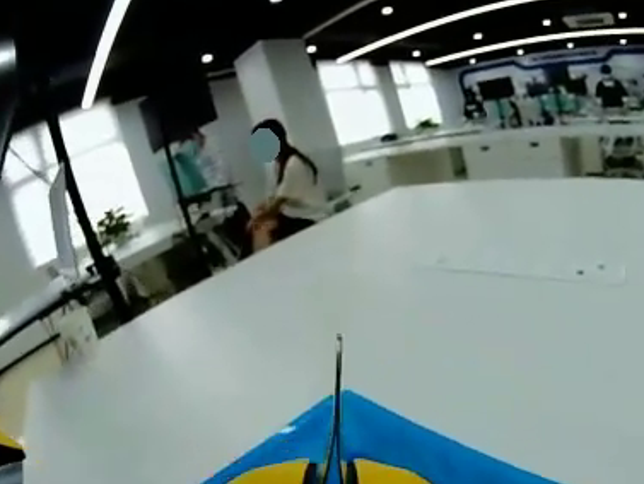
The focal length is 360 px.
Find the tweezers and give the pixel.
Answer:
(337,392)

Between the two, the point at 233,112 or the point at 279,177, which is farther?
the point at 233,112

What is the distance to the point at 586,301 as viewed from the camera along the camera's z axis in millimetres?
290

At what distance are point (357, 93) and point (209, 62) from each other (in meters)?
2.455

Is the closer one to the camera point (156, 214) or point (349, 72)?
point (156, 214)

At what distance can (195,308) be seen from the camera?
598 millimetres

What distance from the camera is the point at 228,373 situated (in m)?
0.363

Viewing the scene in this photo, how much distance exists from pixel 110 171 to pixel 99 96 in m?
1.005

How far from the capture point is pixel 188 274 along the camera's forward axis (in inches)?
104.36

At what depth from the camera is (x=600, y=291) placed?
11.63 inches

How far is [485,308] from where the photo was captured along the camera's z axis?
341mm

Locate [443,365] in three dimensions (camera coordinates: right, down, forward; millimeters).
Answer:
(103, 102, 280)

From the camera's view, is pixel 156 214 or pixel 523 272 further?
pixel 156 214

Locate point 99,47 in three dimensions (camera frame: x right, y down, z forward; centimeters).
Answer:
(-180.7, -167.7, 225.0)

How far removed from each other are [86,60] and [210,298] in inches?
140.34

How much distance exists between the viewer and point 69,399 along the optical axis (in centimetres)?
38.7

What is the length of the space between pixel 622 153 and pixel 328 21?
12.260 ft

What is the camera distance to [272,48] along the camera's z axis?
378.9 centimetres
